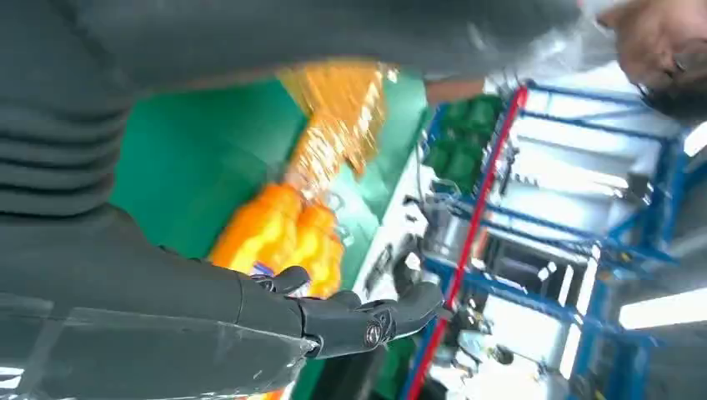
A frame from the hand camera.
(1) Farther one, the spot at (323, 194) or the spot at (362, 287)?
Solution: the spot at (362, 287)
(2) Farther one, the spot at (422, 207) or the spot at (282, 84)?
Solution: the spot at (422, 207)
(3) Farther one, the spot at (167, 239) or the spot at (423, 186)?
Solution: the spot at (423, 186)
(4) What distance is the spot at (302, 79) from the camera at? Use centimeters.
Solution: about 42.5 cm
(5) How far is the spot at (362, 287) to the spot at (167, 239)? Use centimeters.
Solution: about 65.4 cm
